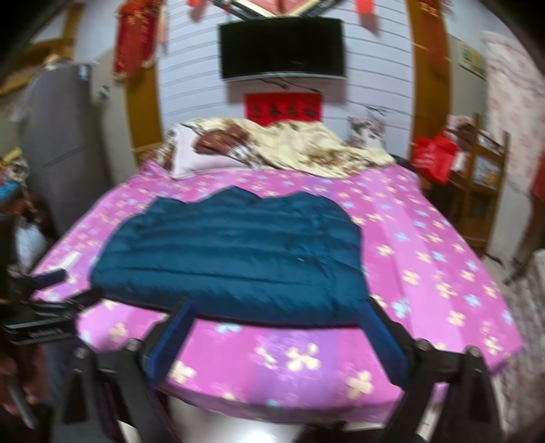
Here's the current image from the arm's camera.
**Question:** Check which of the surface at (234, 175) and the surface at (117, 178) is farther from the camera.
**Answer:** The surface at (117, 178)

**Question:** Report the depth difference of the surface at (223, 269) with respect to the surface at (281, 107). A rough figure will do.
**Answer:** Around -34 inches

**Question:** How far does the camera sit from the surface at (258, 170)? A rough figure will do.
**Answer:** Around 37 inches

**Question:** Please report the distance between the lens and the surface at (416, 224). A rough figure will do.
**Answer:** Around 21 inches

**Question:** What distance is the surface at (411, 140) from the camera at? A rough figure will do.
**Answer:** Around 44 inches

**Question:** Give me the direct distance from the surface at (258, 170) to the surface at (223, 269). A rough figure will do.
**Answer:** Around 29 inches

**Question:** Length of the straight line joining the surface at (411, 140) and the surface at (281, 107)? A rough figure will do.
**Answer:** Around 36 inches

